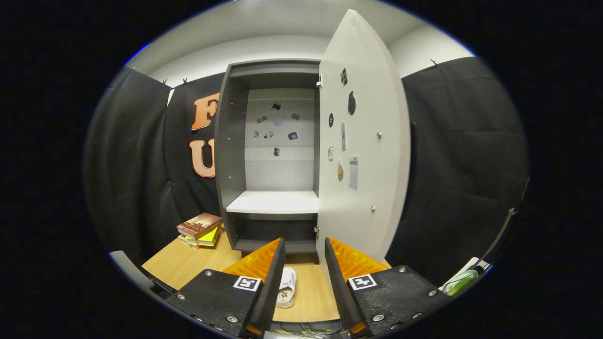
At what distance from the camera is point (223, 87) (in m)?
0.394

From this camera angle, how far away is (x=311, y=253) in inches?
25.09

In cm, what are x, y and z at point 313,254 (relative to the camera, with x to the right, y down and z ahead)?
(3.4, 38.3, 57.4)

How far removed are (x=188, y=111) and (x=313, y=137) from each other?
955 millimetres

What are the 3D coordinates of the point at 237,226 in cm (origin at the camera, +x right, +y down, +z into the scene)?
(-28.3, 24.3, 56.4)

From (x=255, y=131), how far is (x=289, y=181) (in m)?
0.342

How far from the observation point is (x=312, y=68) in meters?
0.434

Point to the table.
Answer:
(184, 266)

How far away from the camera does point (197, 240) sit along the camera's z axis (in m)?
0.537

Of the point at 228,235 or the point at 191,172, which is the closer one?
the point at 228,235

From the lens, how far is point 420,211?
0.793 meters

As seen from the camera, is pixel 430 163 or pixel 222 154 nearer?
pixel 222 154

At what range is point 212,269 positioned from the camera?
1.430 ft

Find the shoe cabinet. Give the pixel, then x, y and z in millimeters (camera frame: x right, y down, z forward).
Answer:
(232,155), at (-293, -92, 567)

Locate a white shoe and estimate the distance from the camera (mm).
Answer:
[286, 287], 408 mm

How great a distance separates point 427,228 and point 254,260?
1.083m

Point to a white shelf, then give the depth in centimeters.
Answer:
[275,201], 57.2 centimeters

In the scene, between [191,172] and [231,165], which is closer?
[231,165]

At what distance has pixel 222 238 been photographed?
0.680 metres

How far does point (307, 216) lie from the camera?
78.9 centimetres

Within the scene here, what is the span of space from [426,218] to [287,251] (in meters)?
0.886
